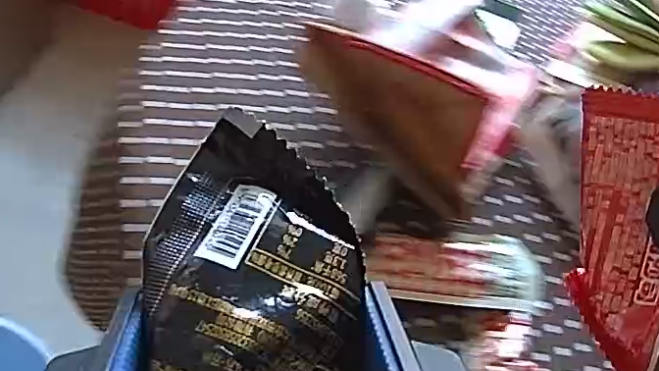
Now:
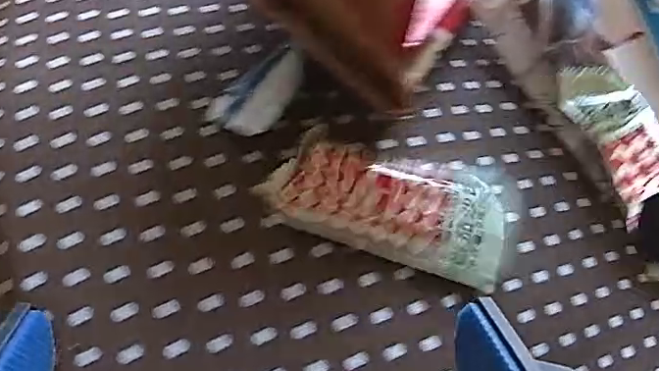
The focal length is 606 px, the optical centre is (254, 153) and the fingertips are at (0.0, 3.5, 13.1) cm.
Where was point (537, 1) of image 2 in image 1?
[569, 133]
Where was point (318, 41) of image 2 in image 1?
[402, 164]
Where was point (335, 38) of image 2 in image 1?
[416, 163]
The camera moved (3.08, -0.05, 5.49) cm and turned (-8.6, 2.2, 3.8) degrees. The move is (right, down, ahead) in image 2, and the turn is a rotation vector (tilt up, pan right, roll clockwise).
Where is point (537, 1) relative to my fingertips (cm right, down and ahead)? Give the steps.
Same point in image 1: (569, 133)
Lens distortion: too large to triangulate
Depth by eye ≈ 22.9 cm
Right of the camera ≈ 11.9 cm
Down from the camera ≈ -6.4 cm
From the fingertips = (right, down, depth) - fingertips = (11.9, -6.4, 22.9) - (0.0, 3.5, 13.1) = (11.9, -9.9, 9.8) cm
Between the fingers? no
